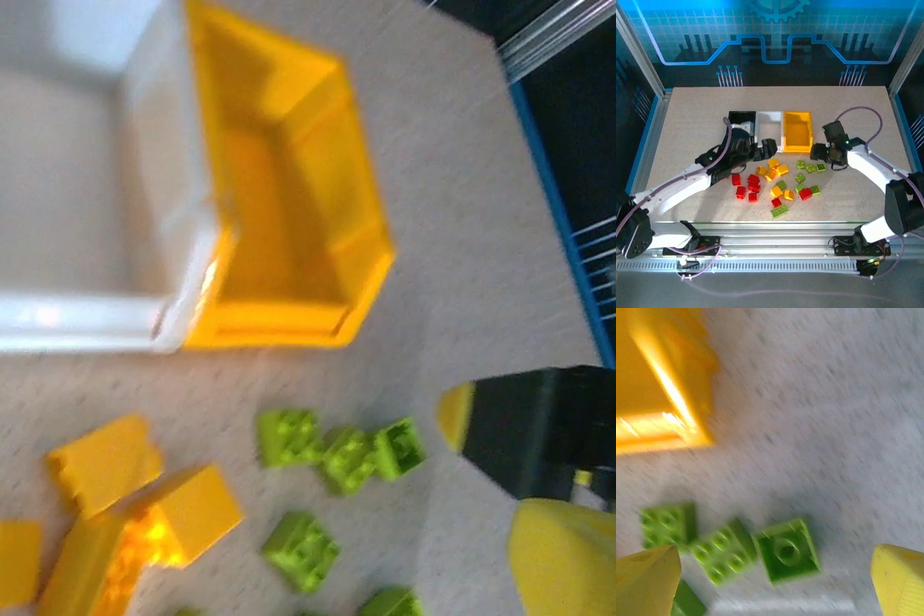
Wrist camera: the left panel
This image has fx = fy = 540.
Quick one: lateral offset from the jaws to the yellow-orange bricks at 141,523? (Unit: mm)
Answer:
Left by 47 millimetres.
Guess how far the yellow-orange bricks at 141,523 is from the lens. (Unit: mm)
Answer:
242 millimetres.
